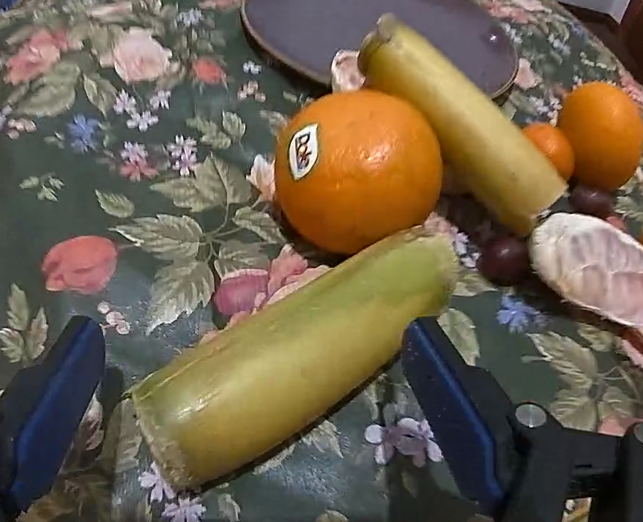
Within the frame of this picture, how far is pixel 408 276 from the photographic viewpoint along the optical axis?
0.464ft

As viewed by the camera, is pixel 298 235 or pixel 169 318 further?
pixel 298 235

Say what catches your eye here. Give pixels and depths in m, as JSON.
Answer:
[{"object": "floral cloth", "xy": [77, 186], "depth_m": 0.167}]

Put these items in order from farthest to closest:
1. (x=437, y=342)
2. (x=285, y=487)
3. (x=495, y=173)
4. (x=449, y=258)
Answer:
(x=495, y=173), (x=449, y=258), (x=285, y=487), (x=437, y=342)

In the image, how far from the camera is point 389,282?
13.9 cm

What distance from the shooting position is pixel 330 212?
15.8 cm

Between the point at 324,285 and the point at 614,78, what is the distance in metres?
0.408

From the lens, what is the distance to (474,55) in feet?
0.918

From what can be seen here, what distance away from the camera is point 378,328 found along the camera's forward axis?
0.134 m

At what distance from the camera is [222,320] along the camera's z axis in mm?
152

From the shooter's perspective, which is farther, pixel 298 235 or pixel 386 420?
pixel 298 235

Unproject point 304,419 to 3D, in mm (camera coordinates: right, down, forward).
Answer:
(-4, 46, 124)

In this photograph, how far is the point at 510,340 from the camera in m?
0.168

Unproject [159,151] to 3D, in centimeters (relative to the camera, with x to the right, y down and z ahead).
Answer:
(-7.5, -5.0, 19.4)

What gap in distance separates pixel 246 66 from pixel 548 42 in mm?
287

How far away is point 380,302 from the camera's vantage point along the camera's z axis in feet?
0.445

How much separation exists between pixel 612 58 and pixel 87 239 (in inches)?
19.86

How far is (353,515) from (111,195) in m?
0.152
